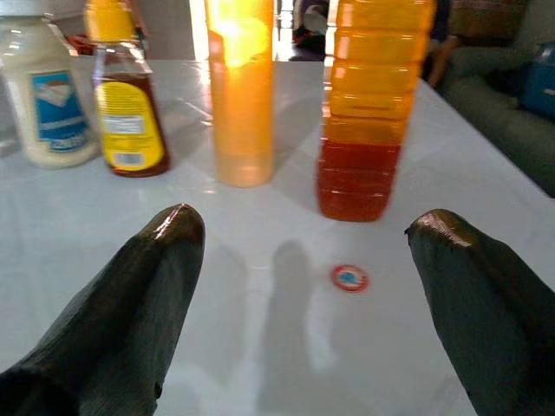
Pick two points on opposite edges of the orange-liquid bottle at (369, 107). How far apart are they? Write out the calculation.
Physical span ≈ 5.4 cm
Endpoints: (326, 100), (410, 114)
Span in pixels = √((410 − 326)² + (114 − 100)²) = 85 px
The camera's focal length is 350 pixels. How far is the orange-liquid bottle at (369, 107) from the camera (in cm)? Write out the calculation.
Depth = focal length × physical span / span in pixels = 350 × 5.4 / 85 = 22.2 cm
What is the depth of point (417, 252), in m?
0.10
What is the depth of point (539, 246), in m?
0.23
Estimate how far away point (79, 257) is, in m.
0.21
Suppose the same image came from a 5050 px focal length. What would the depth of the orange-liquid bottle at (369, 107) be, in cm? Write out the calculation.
Depth = focal length × physical span / span in pixels = 5050 × 5.4 / 85 = 320.8 cm
